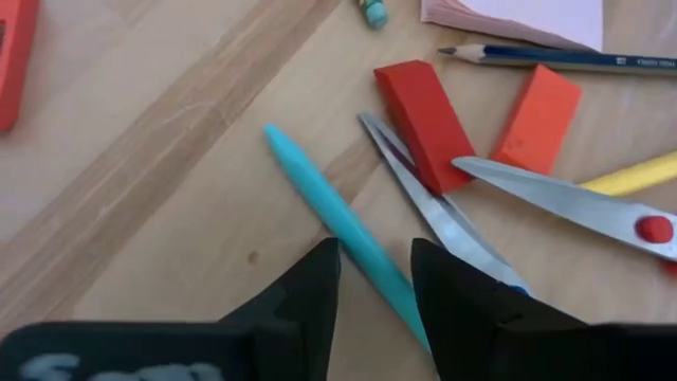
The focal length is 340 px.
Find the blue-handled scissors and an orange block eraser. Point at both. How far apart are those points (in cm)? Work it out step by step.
Blue-handled scissors: at (434, 201), depth ≈ 11.5 cm
Orange block eraser: at (540, 120), depth ≈ 12.7 cm
Difference in the image plane ≈ 5.2 cm
Depth difference = 12.7 - 11.5 = 1.2 cm
Distance = √(difference in the image plane² + depth difference²) = √(5.2² + 1.2²) = 5.3 cm
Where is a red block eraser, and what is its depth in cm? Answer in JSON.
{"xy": [425, 121], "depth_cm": 11.5}
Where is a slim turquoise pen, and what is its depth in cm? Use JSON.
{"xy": [354, 233], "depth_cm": 10.7}
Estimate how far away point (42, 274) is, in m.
0.10
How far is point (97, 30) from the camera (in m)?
0.11
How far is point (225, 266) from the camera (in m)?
0.10
